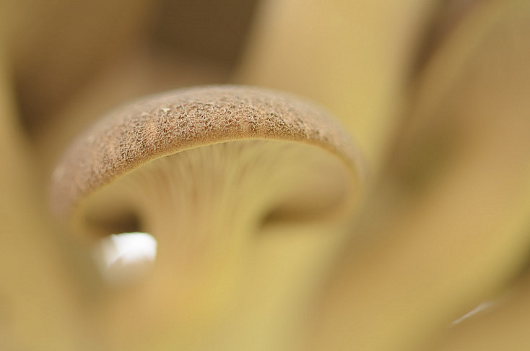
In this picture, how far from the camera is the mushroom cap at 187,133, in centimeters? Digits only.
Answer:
5.1
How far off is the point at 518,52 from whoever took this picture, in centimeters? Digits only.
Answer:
7.4
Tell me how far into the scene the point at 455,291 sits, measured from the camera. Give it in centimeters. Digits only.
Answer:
7.5
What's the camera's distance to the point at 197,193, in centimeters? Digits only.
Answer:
6.3
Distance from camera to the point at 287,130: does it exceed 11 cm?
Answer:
No
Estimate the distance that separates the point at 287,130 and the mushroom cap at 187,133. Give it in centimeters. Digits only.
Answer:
0.7
